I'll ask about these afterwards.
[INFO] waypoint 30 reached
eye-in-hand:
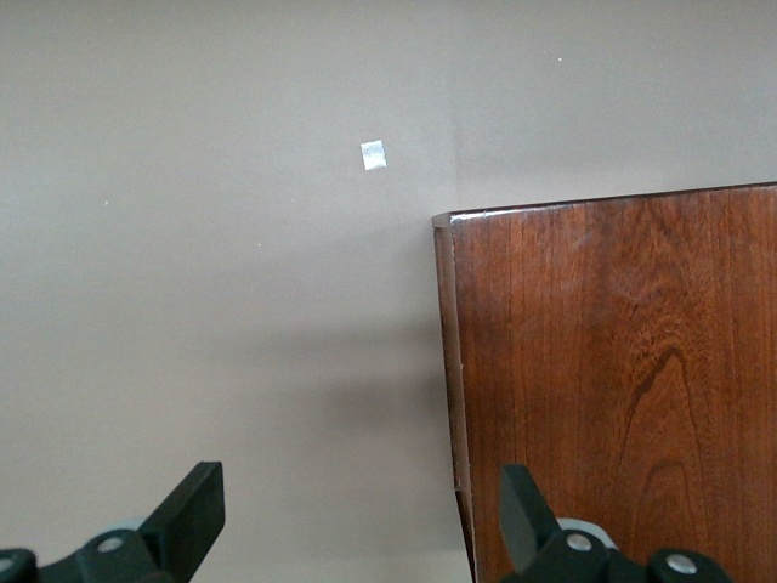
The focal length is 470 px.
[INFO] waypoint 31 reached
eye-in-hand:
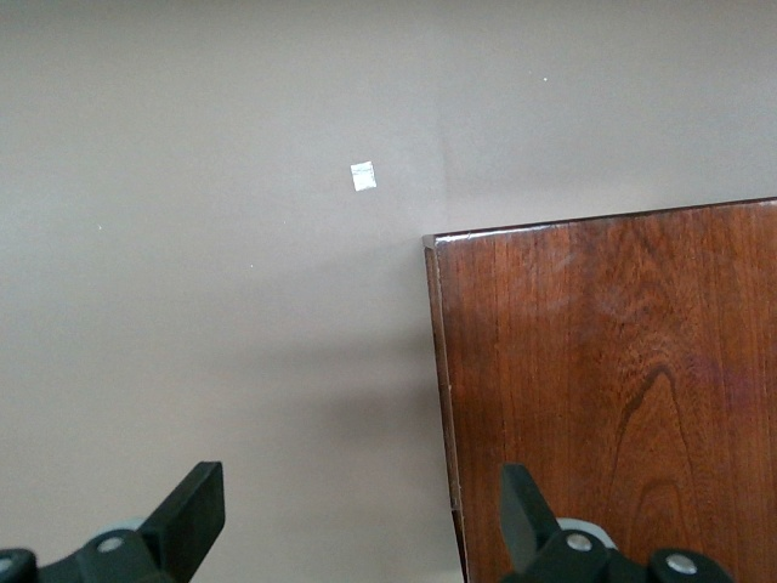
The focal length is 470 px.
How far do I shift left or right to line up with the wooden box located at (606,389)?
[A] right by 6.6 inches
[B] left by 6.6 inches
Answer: A
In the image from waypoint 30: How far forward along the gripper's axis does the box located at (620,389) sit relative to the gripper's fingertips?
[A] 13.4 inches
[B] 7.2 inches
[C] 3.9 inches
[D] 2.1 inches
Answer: B
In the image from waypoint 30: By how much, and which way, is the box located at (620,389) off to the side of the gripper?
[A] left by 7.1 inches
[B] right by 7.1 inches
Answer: B
